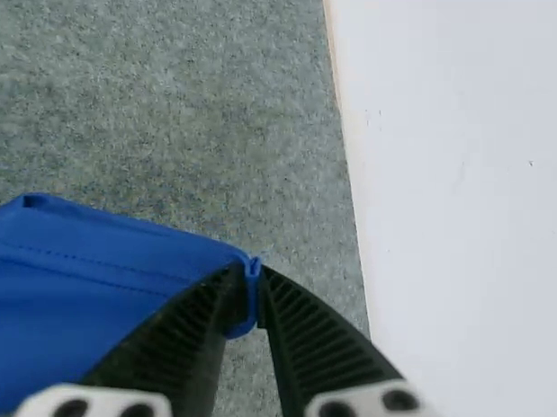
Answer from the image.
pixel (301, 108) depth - 35.7 cm
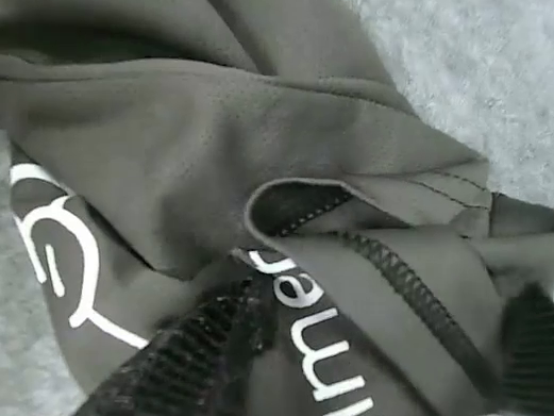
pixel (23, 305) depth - 14.4 cm
